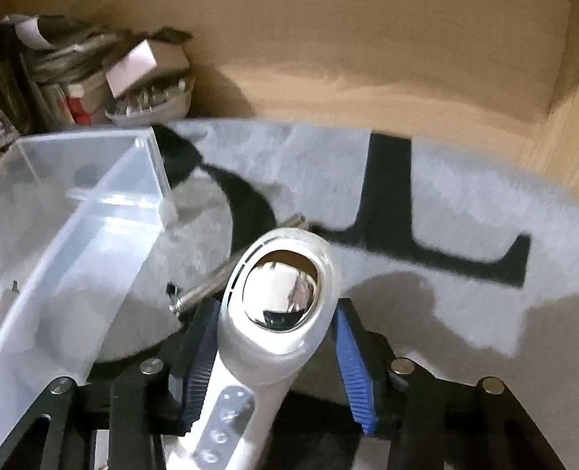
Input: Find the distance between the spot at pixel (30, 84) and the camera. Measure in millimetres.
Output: 236 mm
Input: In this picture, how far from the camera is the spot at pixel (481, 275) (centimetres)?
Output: 18.7 cm
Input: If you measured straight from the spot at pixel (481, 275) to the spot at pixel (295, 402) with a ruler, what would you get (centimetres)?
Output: 14.9 cm
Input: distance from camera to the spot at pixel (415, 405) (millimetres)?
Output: 64 mm
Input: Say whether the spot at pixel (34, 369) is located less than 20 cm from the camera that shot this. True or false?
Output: true
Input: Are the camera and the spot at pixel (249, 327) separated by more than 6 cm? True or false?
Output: true
